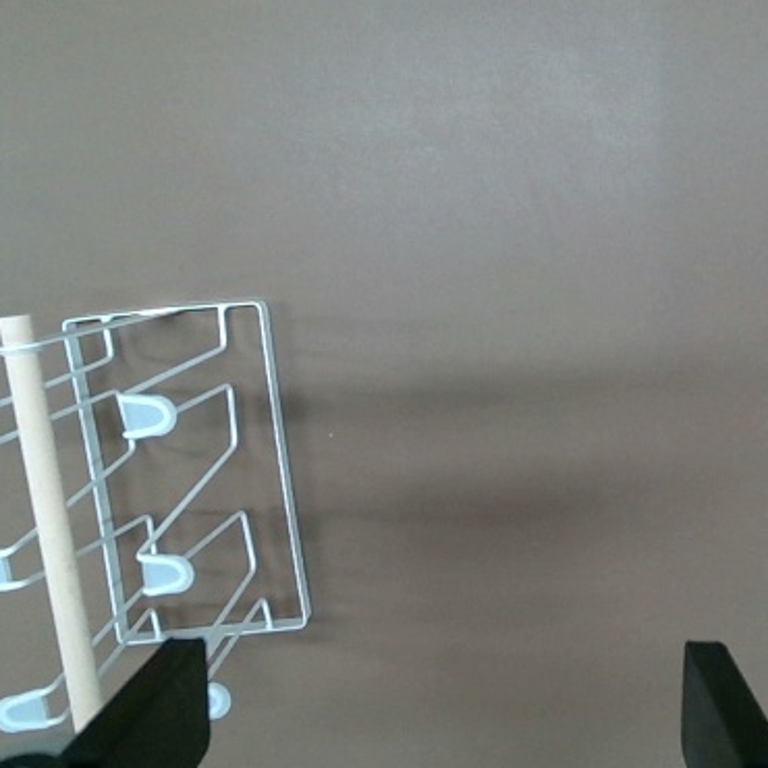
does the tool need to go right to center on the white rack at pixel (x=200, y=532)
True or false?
false
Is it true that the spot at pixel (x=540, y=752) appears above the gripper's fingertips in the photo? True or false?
false
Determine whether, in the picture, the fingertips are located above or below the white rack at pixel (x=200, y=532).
below
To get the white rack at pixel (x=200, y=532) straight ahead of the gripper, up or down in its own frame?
down
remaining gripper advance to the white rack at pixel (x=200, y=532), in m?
about 0.379 m
